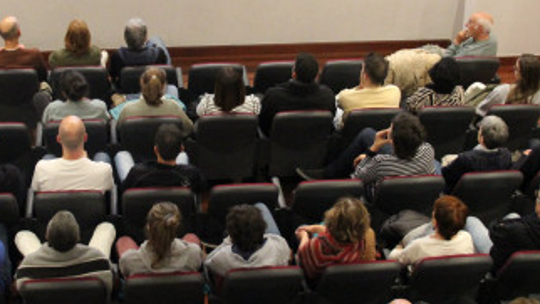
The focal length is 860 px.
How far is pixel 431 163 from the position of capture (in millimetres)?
4611

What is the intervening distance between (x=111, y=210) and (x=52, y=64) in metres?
1.53

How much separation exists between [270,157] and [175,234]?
5.11ft

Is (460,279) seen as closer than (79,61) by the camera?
Yes

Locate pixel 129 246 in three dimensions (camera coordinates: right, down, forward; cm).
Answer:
(-67, 45, 408)

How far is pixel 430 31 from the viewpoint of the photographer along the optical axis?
7475mm

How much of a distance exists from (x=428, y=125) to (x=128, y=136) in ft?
5.77

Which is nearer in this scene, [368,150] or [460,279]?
[460,279]

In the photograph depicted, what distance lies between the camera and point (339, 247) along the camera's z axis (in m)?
3.89

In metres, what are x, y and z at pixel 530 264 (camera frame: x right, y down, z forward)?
(1.17, 0.50, 4.01)

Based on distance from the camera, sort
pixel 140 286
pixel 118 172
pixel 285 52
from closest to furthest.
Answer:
1. pixel 140 286
2. pixel 118 172
3. pixel 285 52

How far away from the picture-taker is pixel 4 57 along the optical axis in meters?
5.52

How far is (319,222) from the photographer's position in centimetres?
450

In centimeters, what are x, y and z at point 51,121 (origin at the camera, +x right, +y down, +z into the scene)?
(-124, -17, 480)

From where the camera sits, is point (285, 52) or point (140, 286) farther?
point (285, 52)

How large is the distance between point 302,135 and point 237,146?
0.39 m

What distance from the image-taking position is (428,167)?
459 cm

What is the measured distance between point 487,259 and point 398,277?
0.43 metres

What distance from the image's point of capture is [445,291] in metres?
4.07

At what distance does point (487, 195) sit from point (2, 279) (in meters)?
2.49

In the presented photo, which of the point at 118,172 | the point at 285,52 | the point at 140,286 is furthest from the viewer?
the point at 285,52

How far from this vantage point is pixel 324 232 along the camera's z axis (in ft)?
13.0

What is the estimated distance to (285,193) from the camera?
5646 millimetres
